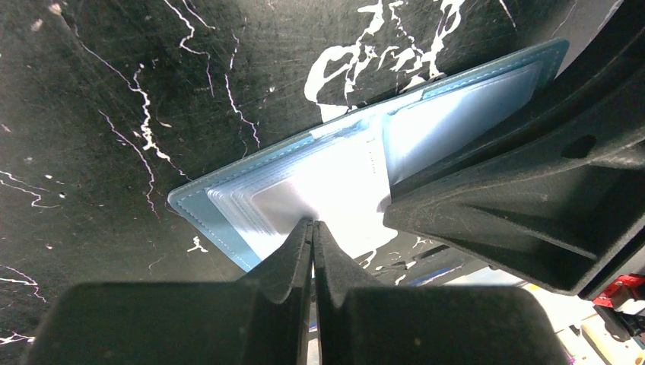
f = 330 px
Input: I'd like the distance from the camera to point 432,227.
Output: 15cm
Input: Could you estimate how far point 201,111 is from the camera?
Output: 10cm
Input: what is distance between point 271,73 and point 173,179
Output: 5cm
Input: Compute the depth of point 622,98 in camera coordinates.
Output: 10cm
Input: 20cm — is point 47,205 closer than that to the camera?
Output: yes
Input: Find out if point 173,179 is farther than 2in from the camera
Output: yes
